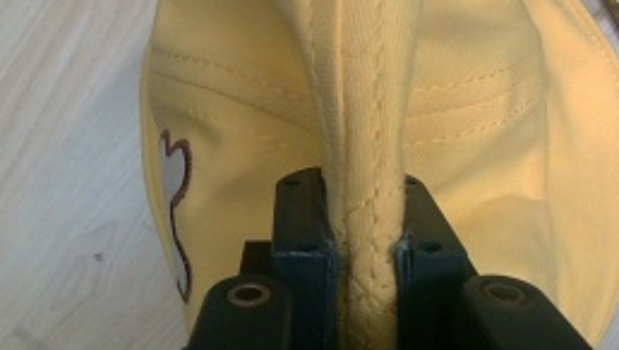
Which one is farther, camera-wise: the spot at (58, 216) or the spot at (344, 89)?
The spot at (58, 216) is further away.

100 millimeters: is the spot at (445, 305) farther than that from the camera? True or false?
False

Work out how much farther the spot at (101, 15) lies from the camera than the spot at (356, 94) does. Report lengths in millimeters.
Approximately 206 millimeters.

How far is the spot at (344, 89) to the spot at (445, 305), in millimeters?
My estimate is 37 millimeters.

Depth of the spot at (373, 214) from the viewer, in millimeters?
Looks like 83 millimeters.

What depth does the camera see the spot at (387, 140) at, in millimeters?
Looks like 84 millimeters.

